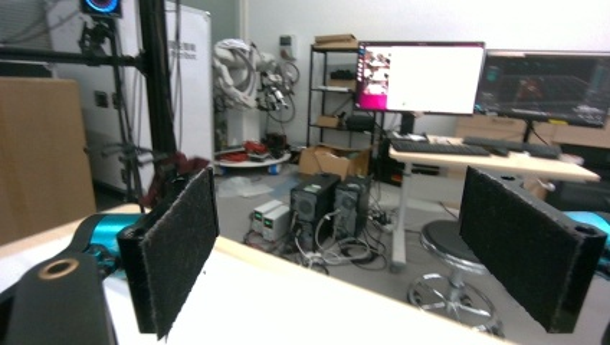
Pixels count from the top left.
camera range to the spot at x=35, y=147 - 166.6 cm.
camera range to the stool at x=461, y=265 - 101.0 cm.
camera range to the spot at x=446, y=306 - 127.6 cm.
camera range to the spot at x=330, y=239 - 191.5 cm.
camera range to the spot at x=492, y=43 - 246.2 cm.
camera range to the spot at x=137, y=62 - 132.4 cm.
